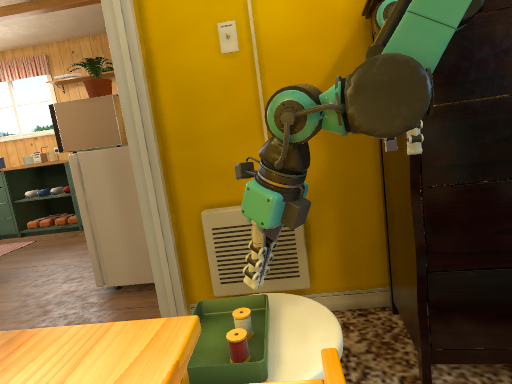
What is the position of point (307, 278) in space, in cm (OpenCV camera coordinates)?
(21.6, 36.2, 136.7)

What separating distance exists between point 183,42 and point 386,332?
4.558 ft

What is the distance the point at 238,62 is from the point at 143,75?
37.8cm

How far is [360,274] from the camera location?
55.81 inches

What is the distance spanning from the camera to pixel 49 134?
4327mm

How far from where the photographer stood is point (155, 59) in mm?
1337

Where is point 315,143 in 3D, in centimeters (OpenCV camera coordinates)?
(24.5, -19.9, 134.2)

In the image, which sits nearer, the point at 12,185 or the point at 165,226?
the point at 165,226

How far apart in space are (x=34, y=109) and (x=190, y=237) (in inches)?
270.92

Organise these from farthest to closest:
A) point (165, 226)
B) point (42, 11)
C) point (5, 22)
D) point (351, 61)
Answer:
1. point (5, 22)
2. point (42, 11)
3. point (165, 226)
4. point (351, 61)

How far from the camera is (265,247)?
46.4 centimetres

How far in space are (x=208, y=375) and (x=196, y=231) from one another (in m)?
1.014

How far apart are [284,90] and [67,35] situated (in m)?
4.698

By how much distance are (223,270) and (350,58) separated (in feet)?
3.288

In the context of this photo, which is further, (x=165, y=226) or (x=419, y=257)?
(x=165, y=226)

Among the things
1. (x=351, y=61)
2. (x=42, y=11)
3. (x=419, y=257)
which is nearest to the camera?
(x=419, y=257)

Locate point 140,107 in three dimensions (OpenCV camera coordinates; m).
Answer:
(-0.459, -0.336, 1.297)

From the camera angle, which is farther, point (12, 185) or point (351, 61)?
point (12, 185)

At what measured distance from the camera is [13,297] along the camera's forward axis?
6.892 feet

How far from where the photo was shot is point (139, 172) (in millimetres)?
1341

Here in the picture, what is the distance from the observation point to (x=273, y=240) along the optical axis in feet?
1.573

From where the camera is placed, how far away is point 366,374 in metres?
1.048

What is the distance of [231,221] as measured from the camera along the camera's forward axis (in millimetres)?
1351
